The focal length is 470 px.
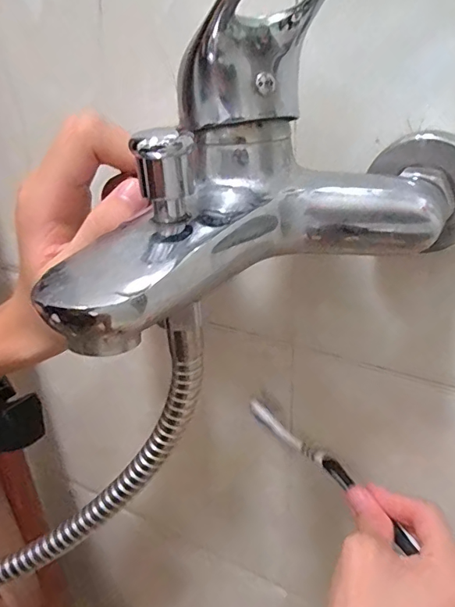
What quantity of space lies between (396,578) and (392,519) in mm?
52

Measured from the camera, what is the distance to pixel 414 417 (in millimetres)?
315

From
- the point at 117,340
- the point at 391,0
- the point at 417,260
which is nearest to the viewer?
the point at 117,340

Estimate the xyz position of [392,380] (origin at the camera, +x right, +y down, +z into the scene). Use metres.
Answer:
(0.109, 0.051, 0.310)

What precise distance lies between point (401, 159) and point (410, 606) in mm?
230

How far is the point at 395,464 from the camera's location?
1.121 ft

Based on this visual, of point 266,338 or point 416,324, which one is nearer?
point 416,324

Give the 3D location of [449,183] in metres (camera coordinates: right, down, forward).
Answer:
(0.106, -0.057, 0.219)

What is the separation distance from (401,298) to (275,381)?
0.13 meters

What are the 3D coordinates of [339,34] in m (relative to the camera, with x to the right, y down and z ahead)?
(0.057, -0.137, 0.233)

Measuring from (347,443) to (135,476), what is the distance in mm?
184

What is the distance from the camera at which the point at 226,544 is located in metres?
0.51

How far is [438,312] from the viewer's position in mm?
272

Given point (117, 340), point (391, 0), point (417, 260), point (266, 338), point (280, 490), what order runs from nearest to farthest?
point (117, 340), point (391, 0), point (417, 260), point (266, 338), point (280, 490)

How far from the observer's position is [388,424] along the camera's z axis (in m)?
0.33

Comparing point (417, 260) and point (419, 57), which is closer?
point (419, 57)

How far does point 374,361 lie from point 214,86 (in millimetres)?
205

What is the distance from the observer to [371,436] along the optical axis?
0.34 metres

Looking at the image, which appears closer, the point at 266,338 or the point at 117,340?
the point at 117,340

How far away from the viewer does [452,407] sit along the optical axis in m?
0.30

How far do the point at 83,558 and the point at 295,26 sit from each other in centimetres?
75.8

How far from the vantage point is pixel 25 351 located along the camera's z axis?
0.28 m

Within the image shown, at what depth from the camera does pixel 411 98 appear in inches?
9.06
